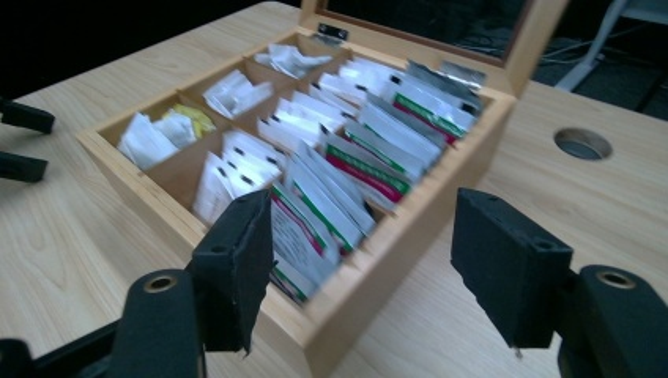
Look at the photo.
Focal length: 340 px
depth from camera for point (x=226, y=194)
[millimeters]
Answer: 221
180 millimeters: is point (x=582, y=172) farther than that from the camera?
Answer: Yes
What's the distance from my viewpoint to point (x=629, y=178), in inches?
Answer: 11.5
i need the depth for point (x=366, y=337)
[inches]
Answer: 8.3
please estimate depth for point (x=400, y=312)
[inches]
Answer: 8.7
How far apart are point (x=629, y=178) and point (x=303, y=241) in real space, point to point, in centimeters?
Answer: 29.5
